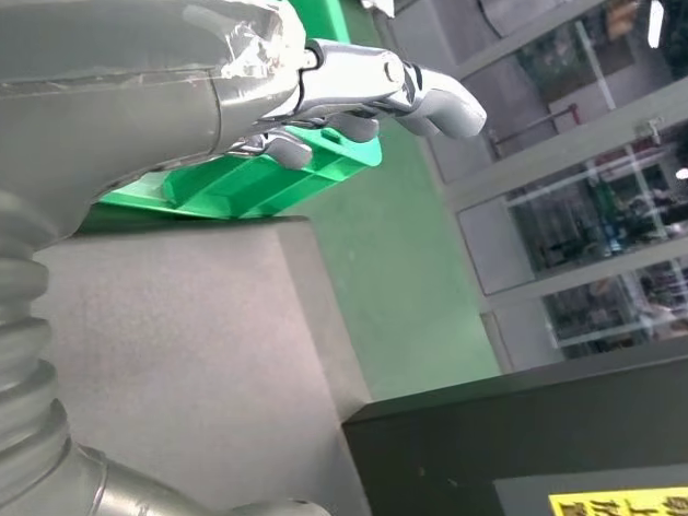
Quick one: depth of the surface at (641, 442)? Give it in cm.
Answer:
20.9 centimeters
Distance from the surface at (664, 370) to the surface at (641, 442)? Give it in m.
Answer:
0.036 meters
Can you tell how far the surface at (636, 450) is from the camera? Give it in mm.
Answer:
210 millimeters
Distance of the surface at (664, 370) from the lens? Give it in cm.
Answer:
20.2 centimeters
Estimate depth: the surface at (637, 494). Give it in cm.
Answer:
21.1 centimeters
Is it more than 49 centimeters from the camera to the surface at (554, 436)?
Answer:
No
